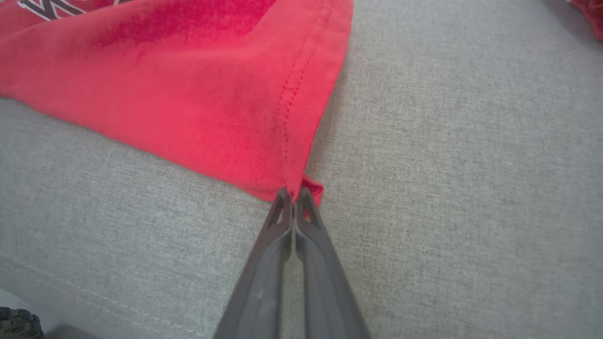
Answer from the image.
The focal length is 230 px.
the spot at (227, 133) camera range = 12.1 centimeters
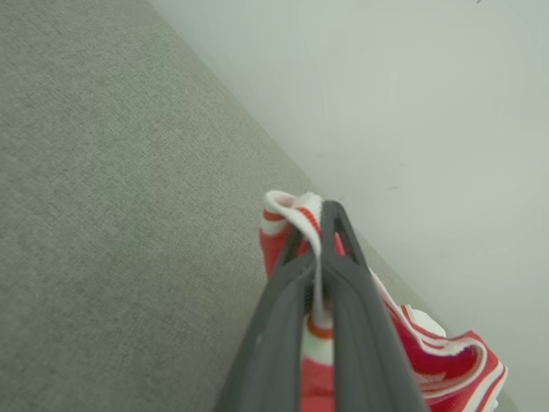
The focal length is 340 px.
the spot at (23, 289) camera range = 13.2 centimeters
